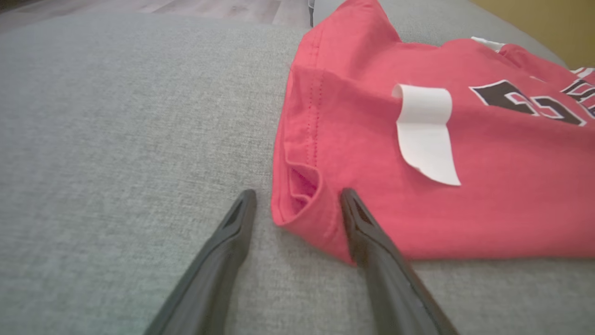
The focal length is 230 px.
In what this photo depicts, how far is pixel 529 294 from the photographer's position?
0.288ft

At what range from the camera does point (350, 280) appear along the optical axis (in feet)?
0.273

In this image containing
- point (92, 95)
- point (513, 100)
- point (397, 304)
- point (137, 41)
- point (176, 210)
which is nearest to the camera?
point (397, 304)

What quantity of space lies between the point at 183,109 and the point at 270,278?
101mm

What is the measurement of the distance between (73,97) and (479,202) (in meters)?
0.219

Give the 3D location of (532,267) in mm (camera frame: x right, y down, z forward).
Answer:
(104, 40, 95)

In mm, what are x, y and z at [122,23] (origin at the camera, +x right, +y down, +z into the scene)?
(-156, -137, 194)

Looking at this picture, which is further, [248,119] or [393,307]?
[248,119]

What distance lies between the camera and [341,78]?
11.7cm

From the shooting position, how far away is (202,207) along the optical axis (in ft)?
0.301

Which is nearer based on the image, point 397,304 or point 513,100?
point 397,304

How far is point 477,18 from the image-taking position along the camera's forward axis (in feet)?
1.722

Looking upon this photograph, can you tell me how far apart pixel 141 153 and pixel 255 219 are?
0.206ft

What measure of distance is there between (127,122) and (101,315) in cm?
8.9

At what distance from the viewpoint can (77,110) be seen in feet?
0.380

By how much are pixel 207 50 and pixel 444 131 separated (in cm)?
17.4

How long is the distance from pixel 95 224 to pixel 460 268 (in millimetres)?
144

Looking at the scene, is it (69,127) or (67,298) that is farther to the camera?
(69,127)

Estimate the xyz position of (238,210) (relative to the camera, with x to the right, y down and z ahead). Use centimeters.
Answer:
(-2.2, 1.2, 8.8)

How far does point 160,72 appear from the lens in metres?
0.146

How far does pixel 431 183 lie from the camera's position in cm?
10.9

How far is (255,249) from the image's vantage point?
8.5cm

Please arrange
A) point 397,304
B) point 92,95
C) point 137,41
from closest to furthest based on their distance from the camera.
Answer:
point 397,304 → point 92,95 → point 137,41
